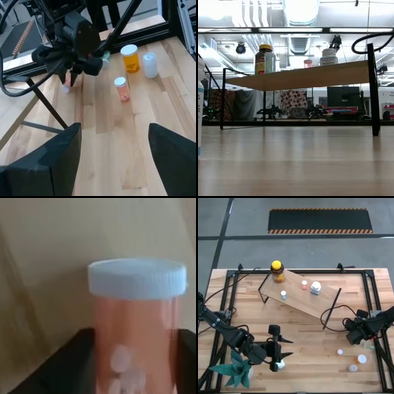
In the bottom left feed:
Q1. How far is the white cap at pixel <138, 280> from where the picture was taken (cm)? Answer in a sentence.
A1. The distance from the camera to the white cap at pixel <138, 280> is 9.1cm.

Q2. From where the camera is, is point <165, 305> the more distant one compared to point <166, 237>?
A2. no

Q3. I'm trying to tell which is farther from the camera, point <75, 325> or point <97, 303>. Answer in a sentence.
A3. Comparing point <97, 303> and point <75, 325>, the more distant object is point <75, 325>.

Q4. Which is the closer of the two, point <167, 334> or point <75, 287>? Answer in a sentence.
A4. Comparing point <167, 334> with point <75, 287>, the nearer to the camera is point <167, 334>.

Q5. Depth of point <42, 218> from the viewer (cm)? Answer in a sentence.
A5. Point <42, 218> has a depth from the camera of 11.3cm.

